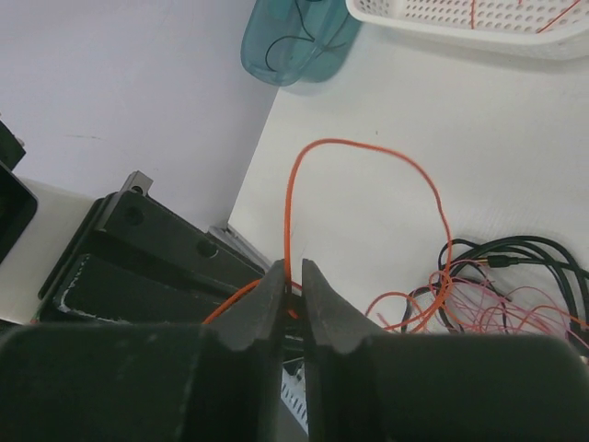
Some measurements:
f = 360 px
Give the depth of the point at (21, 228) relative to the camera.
0.140m
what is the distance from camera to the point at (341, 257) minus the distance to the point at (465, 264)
0.142m
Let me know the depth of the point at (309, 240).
0.591m
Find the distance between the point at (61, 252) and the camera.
0.148m
